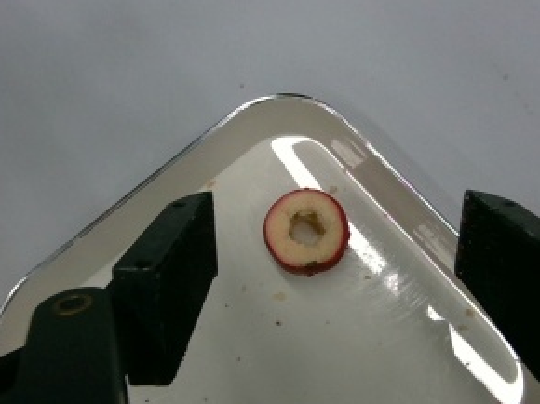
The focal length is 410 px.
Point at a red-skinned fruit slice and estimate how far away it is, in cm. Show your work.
Pixel: (306, 222)
Opposite edges: (266, 245), (346, 218)
Apparent size = √((346 - 266)² + (245 - 218)²) = 84 px
Physical size ≈ 2.8 cm
Distance = focal length × physical size / apparent size = 410 × 2.8 / 84 = 13.7 cm
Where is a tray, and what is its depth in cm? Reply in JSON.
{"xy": [364, 337], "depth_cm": 14.0}
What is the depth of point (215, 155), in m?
0.16
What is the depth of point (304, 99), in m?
0.15
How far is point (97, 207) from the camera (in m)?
0.17
